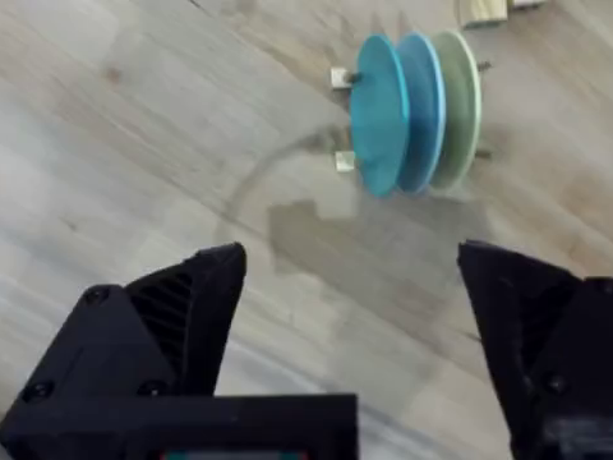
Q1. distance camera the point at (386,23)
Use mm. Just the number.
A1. 381

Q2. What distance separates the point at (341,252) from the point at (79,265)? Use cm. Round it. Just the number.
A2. 22

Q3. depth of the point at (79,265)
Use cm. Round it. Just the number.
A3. 42

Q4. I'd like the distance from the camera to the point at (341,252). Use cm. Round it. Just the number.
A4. 42

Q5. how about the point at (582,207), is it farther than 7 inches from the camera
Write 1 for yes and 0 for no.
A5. 1

